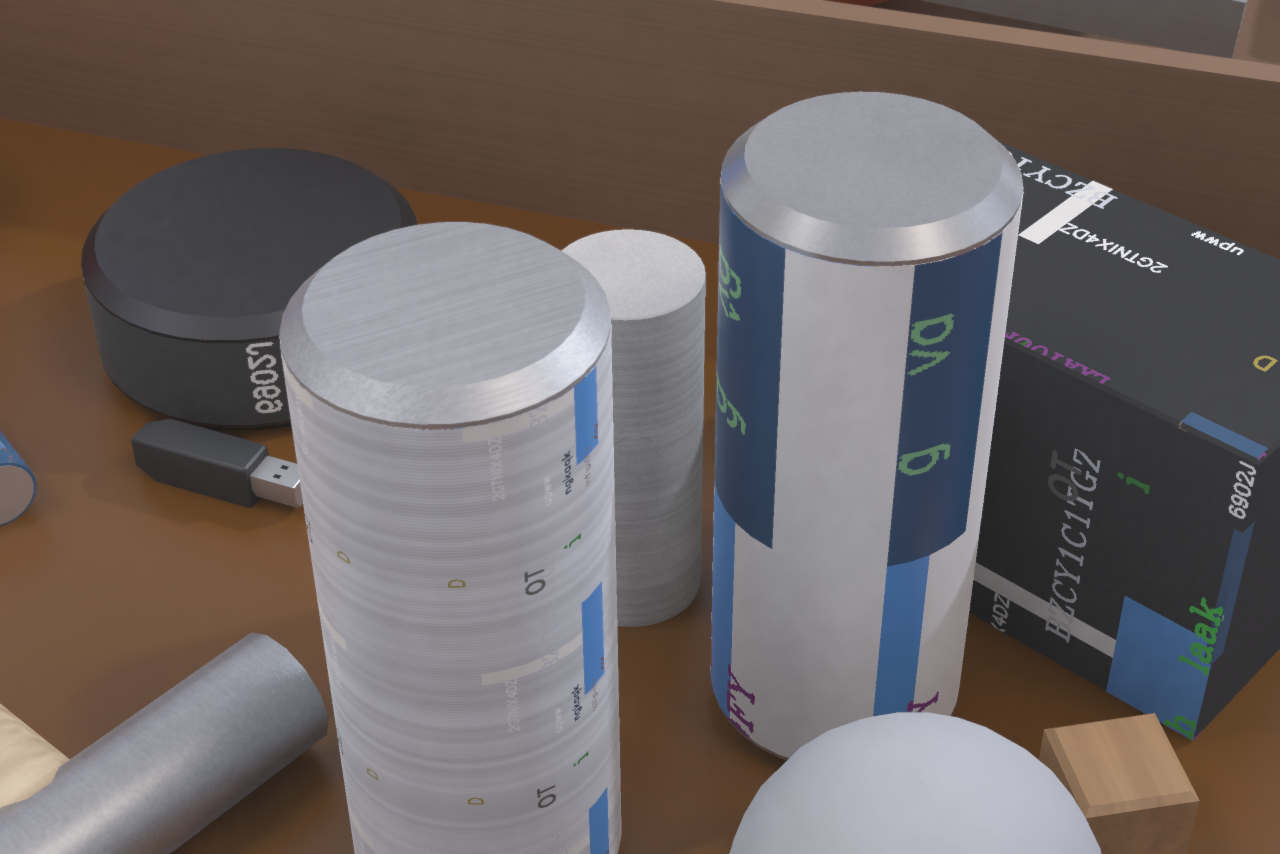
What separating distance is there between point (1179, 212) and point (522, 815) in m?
0.256

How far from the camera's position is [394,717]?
0.355 meters

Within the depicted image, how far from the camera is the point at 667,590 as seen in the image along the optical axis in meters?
0.456

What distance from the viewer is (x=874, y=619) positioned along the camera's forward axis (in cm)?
39.5

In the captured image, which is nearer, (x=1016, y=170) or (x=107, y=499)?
(x=1016, y=170)

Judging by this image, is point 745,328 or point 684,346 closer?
point 745,328

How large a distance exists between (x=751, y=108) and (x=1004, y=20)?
0.525ft

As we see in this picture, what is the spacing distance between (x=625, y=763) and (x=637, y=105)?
0.667ft

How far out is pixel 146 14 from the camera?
59.2 centimetres

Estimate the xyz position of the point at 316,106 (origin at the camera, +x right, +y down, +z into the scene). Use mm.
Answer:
(-93, -92, 593)

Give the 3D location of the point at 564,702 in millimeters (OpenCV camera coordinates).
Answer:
(-13, 48, 358)

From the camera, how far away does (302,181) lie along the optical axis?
540mm

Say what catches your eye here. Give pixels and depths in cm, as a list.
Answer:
- cube (1125, 783): 39.4 cm
- plug (214, 464): 48.7 cm

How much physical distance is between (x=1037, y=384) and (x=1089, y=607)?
53 mm

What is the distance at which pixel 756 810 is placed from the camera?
35.5 cm

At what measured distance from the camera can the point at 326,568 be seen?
344 millimetres

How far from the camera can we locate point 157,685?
448mm

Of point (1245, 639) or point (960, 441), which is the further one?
point (1245, 639)
